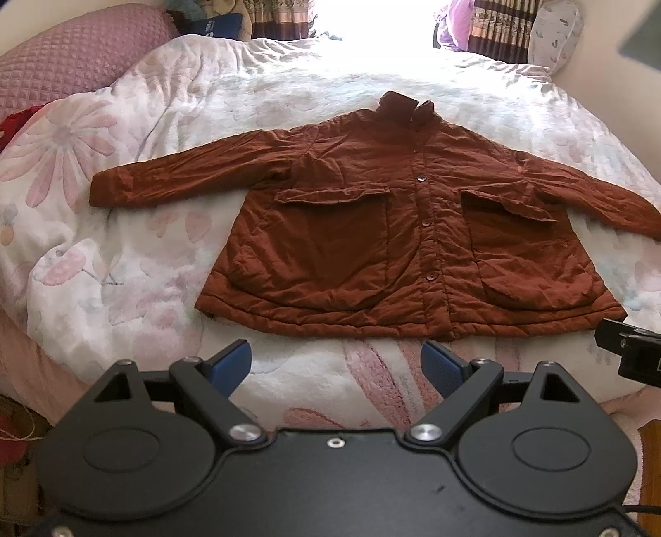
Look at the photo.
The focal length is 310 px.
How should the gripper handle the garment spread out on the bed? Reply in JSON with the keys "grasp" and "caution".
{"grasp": "pinch a loose edge of the fabric, such as a cuff or the hem", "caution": "avoid pulling on the buttons or catching the bedding underneath"}
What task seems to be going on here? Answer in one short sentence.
A jacket laid flat on a bed seems about to be folded.
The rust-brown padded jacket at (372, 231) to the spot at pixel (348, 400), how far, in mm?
~257 millimetres.
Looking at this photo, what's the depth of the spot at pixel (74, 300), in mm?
~336 millimetres.
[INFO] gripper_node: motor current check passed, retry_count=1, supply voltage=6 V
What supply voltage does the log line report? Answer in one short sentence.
The log line reports a supply voltage of 6 V.
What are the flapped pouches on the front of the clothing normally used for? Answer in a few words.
Holding small items or warming hands.
